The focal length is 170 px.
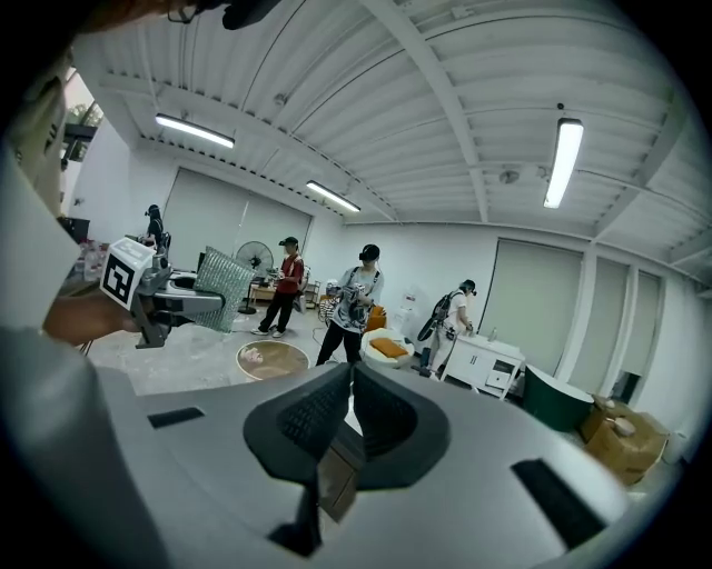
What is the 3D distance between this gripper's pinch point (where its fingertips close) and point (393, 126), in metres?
2.126

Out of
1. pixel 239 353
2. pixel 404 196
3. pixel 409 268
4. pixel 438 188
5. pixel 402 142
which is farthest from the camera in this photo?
pixel 409 268

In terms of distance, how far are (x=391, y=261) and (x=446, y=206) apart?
1.680 metres

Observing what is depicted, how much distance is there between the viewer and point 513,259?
7.352 feet

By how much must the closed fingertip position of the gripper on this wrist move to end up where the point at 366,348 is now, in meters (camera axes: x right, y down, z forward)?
(0.145, 1.016, 2.417)

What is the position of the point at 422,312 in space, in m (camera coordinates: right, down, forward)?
(1.276, 0.645, 3.175)

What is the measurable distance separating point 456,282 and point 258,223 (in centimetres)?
450.1

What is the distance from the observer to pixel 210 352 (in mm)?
1505

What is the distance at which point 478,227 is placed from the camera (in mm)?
2648

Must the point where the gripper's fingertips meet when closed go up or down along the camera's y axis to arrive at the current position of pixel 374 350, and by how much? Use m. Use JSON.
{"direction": "down", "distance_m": 1.036}

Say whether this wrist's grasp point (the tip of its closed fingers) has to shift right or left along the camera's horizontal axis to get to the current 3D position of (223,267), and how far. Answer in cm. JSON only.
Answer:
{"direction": "left", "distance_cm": 19.3}

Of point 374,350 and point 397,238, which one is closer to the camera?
point 374,350

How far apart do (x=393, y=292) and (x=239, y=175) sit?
4.331 m

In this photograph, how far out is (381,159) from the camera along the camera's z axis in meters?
2.010

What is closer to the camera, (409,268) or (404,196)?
(404,196)

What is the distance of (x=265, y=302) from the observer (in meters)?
3.864

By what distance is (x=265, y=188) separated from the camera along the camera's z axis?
3.359m

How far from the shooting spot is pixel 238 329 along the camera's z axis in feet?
7.420

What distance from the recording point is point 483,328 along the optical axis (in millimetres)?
2444

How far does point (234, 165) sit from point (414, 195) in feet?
12.296

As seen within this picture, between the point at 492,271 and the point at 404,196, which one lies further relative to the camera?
the point at 404,196

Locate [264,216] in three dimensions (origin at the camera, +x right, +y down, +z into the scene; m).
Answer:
(-2.276, -1.567, 3.638)

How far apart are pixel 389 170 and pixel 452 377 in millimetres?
3434

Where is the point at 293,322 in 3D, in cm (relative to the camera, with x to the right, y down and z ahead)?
(-132.5, 87.3, 326.5)

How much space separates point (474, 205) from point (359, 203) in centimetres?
245.1

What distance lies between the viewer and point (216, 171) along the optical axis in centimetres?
255.7

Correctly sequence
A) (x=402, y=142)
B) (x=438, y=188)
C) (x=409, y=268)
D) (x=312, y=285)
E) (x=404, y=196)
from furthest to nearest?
(x=312, y=285) > (x=409, y=268) > (x=404, y=196) > (x=438, y=188) > (x=402, y=142)
